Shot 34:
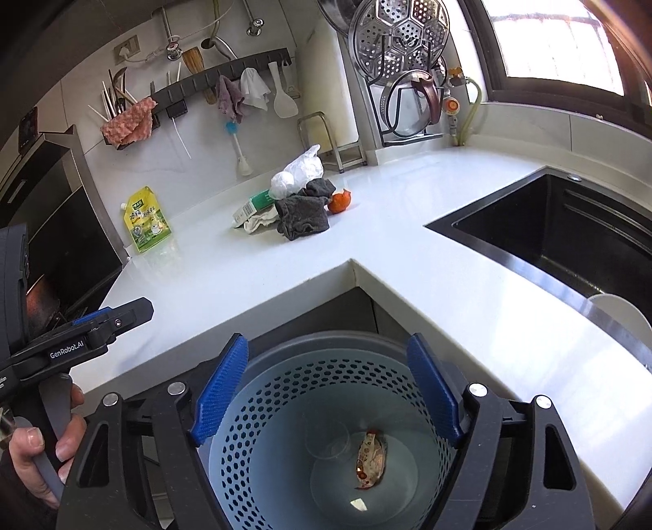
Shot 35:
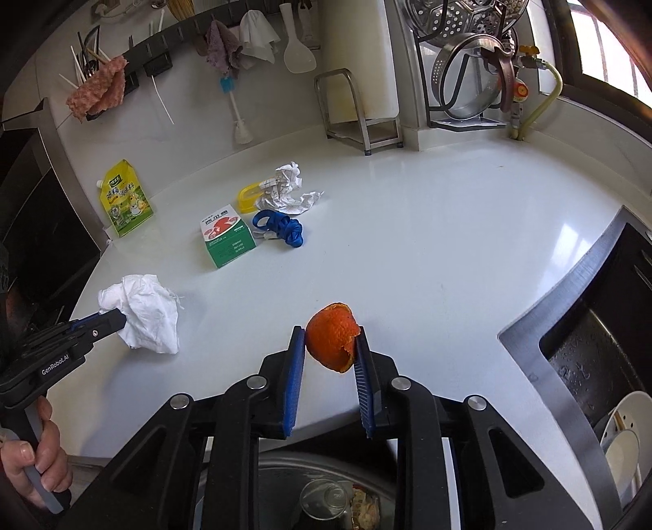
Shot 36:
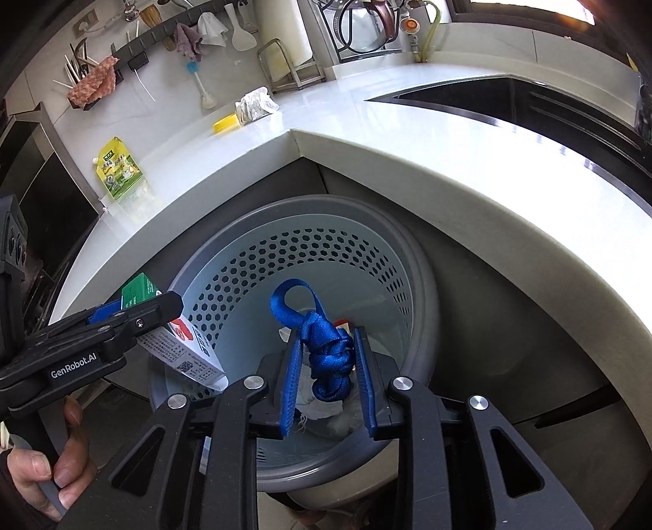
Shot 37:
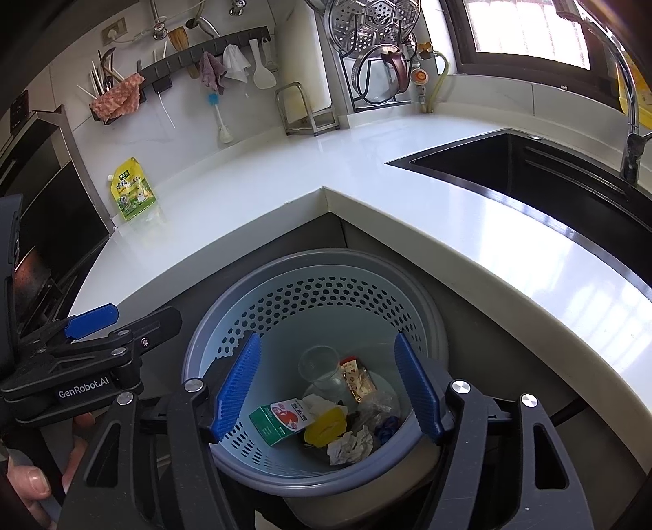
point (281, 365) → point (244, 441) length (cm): 16.9
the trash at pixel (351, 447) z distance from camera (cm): 31.2
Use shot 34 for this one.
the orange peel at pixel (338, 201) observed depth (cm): 35.4
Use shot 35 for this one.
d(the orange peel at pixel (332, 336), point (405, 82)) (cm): 43.8
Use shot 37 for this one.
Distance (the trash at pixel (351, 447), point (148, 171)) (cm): 88.9
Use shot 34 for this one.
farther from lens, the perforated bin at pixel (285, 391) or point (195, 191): point (195, 191)
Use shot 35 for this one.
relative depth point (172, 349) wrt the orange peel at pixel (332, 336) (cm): 7.5
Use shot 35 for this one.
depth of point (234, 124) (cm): 48.2
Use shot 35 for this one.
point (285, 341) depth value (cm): 17.6
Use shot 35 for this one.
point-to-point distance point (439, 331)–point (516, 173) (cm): 32.7
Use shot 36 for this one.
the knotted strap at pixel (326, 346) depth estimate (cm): 10.9
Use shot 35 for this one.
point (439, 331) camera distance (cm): 15.4
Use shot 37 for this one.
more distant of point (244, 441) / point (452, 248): point (244, 441)
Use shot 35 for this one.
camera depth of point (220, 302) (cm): 22.1
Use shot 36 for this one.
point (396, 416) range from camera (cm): 6.9
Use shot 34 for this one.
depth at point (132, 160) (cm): 51.8
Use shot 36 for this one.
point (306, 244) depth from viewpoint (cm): 29.5
